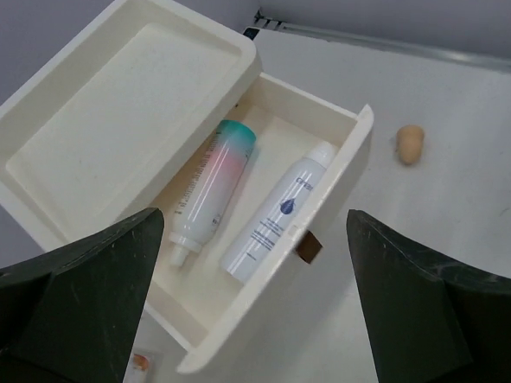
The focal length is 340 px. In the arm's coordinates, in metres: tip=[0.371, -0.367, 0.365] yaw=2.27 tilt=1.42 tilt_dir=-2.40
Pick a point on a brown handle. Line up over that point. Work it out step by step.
Brown handle: pixel (309, 247)
Spot straight below the gripper: (324, 321)
Offset right in the image: about 0.006 m (as if seen from straight overhead; perspective puts the point's pixel left of the landing spot)
Offset up in the image: about 0.040 m
Image right, in the arm's axes = (cos(yaw), sin(yaw)) = (cos(2.27), sin(2.27)) = (-0.644, 0.765)
Image up, in the arm's axes = (-sin(yaw), cos(yaw)) = (-0.765, -0.644)
Move = offset right * image right + offset up * image up = 0.006 * (-0.644, 0.765) + 0.040 * (-0.765, -0.644) = (-0.034, -0.021) m
Target = tip + move = (0.371, -0.367) + (-0.034, -0.021) = (0.337, -0.388) m
Distance to move = sqrt((-0.034)^2 + (-0.021)^2) = 0.040 m
Lined up to begin with (within 0.02 m)? 0.040 >= 0.02, so no
